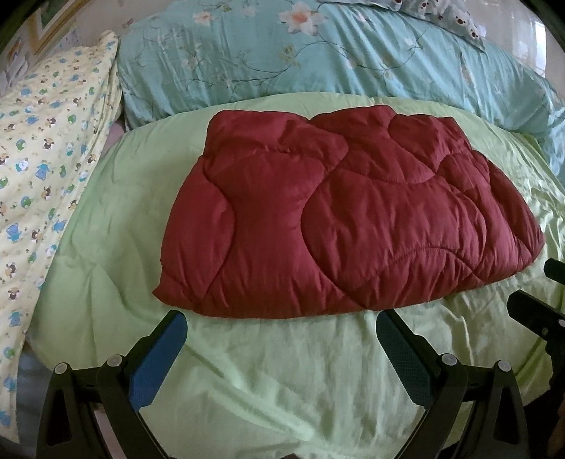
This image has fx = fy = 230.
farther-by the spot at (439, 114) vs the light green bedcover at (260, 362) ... 271 mm
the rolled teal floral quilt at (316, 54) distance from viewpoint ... 468 mm
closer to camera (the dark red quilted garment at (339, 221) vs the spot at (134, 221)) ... the dark red quilted garment at (339, 221)
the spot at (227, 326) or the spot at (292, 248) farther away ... the spot at (227, 326)
